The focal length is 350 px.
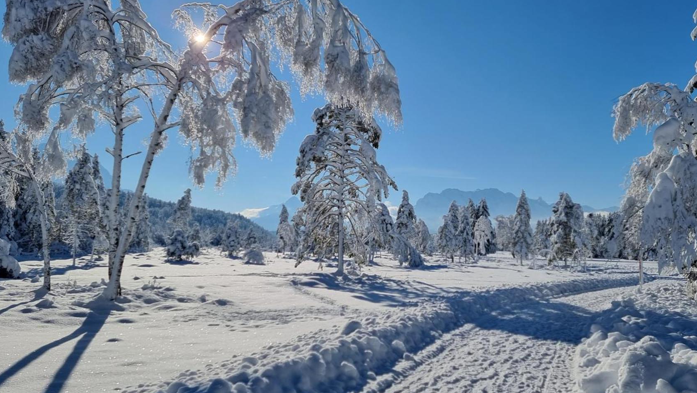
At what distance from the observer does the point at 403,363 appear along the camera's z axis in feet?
19.5

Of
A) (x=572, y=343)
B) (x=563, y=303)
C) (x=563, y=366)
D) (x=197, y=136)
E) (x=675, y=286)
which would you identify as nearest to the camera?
(x=563, y=366)

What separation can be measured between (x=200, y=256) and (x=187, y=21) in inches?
2070

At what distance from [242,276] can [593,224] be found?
268 ft

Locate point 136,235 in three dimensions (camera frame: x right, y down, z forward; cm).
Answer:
(-3590, 654, 6239)

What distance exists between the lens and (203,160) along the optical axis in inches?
370

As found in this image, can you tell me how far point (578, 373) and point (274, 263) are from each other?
121 feet

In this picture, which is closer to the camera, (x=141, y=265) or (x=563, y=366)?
(x=563, y=366)

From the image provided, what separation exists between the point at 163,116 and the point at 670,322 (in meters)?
14.1

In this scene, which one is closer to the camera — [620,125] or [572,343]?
[572,343]

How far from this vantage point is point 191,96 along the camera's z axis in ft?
34.0

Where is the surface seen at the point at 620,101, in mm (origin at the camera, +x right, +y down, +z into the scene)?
(9597, -3328, 11677)

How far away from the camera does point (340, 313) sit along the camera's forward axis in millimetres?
9808

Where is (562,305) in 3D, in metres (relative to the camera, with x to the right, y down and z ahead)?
(8.03, 4.09, 12.69)

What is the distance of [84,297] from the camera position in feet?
33.4

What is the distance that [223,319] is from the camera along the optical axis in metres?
8.74

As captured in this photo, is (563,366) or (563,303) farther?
(563,303)

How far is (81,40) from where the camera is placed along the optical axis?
899 cm

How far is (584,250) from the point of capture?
45819mm

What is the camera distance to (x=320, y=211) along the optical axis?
65.3ft

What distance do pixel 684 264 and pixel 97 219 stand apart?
4751 centimetres

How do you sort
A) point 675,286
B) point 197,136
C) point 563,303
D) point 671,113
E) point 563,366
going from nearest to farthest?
point 563,366 → point 197,136 → point 671,113 → point 563,303 → point 675,286

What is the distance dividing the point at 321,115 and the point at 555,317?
1520cm
